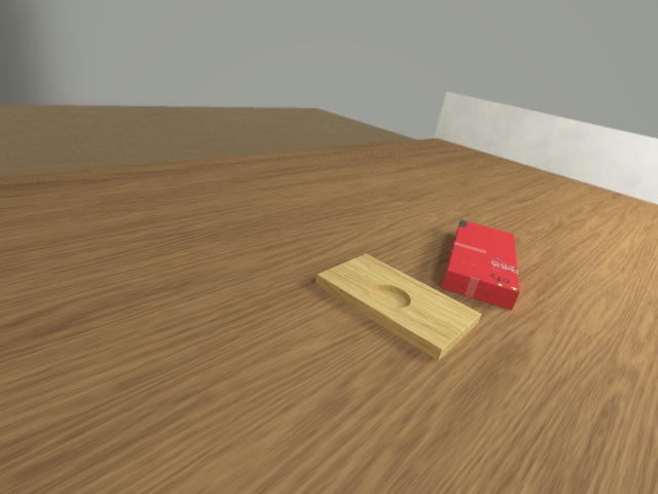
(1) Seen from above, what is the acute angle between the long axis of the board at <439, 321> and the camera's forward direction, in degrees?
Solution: around 53 degrees
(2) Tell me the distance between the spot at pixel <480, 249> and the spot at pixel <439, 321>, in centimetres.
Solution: around 15.7 cm
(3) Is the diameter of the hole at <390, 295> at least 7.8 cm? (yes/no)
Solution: no
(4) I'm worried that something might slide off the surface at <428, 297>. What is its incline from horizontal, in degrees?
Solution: around 0 degrees
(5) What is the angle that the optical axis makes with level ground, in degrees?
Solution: around 26 degrees
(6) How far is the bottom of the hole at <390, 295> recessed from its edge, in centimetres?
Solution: around 0.6 cm
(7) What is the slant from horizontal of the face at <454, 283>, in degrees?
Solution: around 90 degrees
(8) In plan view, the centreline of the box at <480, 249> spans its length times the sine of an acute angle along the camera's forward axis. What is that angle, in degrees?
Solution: around 69 degrees
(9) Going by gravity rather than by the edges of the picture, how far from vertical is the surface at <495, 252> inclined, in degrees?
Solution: around 90 degrees
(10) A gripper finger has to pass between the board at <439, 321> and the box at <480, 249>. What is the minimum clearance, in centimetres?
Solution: around 2.6 cm
